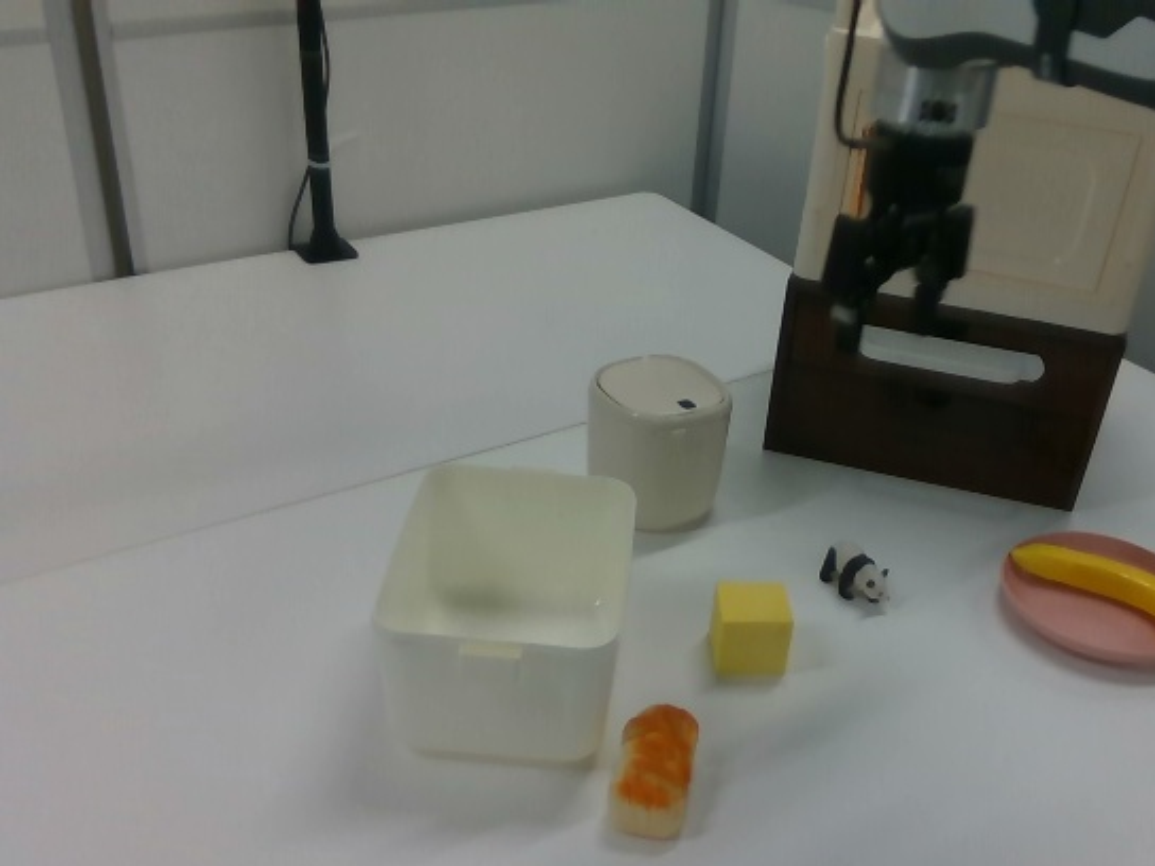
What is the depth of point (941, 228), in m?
1.00
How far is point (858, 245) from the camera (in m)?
0.94
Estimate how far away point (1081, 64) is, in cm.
71.3
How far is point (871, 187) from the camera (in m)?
0.96
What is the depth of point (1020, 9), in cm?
73.0
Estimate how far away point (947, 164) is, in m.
0.93
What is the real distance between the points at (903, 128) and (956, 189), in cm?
6.0
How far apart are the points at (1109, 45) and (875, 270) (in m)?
0.29
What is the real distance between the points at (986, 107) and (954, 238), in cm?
12.6
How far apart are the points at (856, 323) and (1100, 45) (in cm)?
31.5
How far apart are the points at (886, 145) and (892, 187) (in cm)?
3.1
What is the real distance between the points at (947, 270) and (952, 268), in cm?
0.4
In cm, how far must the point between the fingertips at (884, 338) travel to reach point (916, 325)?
4.3
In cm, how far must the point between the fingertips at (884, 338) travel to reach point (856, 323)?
5.5
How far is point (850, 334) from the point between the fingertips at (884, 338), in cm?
5.5
